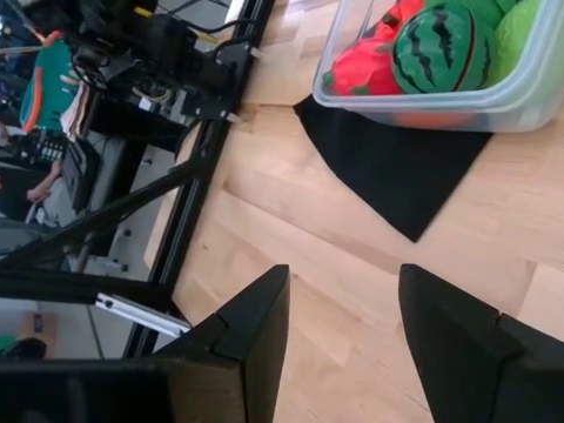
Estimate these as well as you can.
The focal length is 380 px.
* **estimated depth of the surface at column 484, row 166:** 10.3 inches
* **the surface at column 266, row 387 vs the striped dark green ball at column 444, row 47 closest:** the surface at column 266, row 387
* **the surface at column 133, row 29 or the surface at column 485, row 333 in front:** the surface at column 485, row 333
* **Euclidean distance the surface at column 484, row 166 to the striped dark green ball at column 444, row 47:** 3.9 inches
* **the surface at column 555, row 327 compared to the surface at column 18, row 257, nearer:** the surface at column 555, row 327
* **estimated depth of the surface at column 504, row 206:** 9.6 inches
